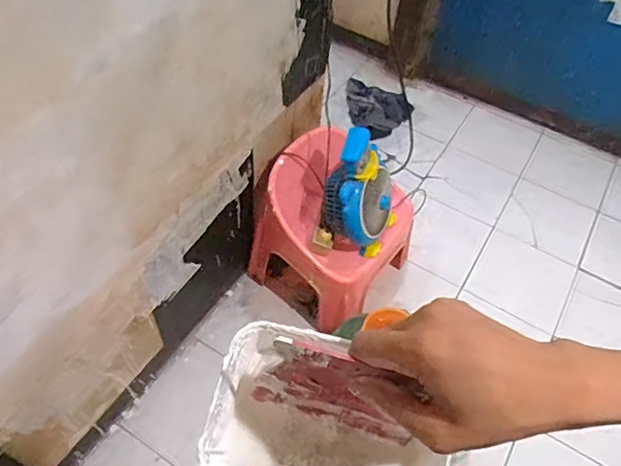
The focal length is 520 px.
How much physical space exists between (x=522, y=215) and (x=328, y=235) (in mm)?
822

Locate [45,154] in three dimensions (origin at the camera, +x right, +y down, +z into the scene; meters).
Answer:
(-0.377, -0.112, 0.738)

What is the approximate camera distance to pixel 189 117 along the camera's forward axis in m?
0.977

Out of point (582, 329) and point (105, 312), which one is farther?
point (582, 329)

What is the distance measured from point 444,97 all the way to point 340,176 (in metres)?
0.949

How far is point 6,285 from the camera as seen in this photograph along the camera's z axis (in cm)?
79.2

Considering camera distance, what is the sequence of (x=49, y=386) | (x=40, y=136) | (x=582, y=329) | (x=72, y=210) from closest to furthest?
1. (x=40, y=136)
2. (x=72, y=210)
3. (x=49, y=386)
4. (x=582, y=329)

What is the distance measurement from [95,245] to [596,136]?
1801mm

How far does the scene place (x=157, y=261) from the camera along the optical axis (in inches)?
43.55

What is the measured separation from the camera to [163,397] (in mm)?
1339

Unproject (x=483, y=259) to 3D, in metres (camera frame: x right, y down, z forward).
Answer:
(0.546, 0.083, 1.639)

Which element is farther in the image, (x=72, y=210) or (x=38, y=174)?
(x=72, y=210)

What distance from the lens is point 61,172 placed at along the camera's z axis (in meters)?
0.775

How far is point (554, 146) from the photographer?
6.293 ft

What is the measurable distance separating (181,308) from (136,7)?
2.886 feet

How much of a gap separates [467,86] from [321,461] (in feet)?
6.495

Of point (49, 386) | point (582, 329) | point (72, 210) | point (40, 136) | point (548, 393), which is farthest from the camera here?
point (582, 329)

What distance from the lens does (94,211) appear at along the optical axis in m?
0.873

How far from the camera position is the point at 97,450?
1.248 m

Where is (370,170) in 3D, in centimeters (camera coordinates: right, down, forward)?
(13.8, -14.5, 119.7)

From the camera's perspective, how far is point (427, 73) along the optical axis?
2.194 metres

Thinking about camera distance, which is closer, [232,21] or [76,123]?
[76,123]

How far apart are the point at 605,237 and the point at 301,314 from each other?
1.045 m
